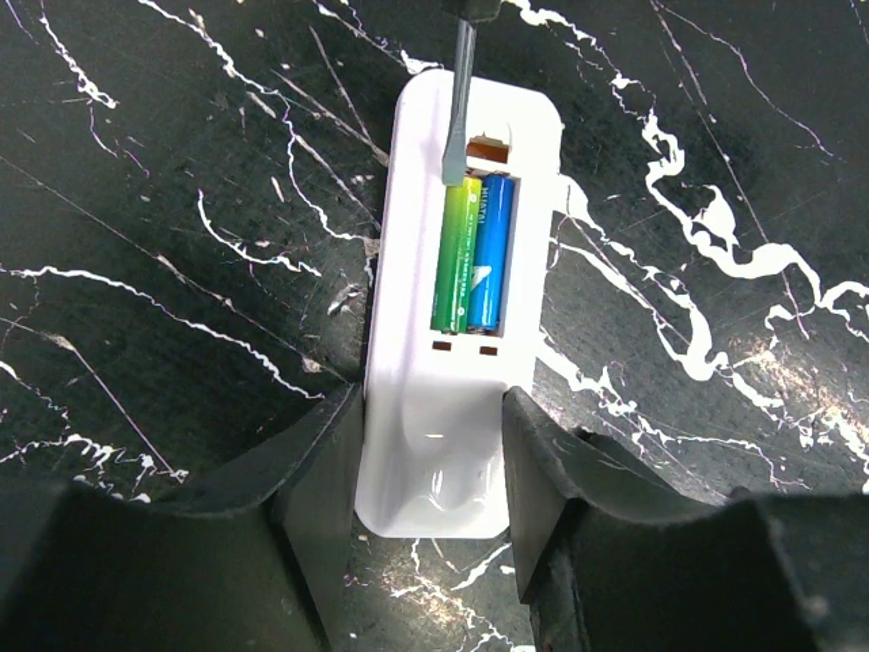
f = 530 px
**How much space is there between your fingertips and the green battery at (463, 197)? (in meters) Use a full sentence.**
The distance from the fingertips to the green battery at (463, 197) is 0.056 m.

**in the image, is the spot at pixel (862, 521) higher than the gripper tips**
No.

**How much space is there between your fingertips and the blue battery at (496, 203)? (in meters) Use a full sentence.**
The distance from the fingertips to the blue battery at (496, 203) is 0.058 m.

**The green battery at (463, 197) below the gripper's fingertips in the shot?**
No.

